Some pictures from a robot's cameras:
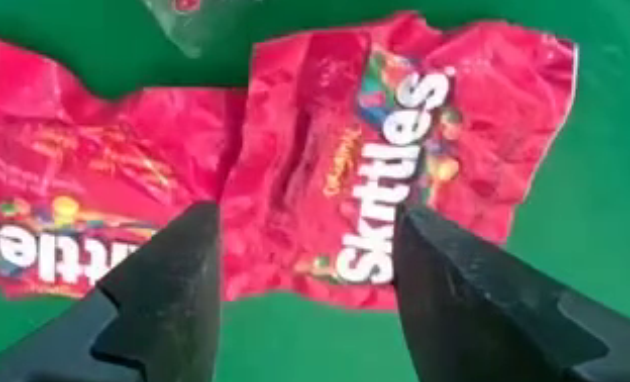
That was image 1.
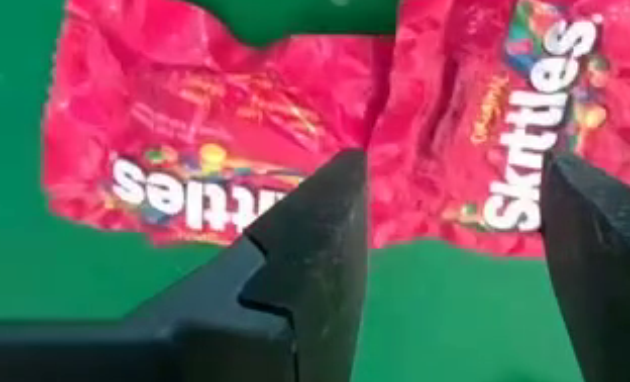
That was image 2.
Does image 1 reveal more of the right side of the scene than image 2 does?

Yes.

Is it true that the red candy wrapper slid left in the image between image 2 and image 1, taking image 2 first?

Yes.

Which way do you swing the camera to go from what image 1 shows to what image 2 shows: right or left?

Left.

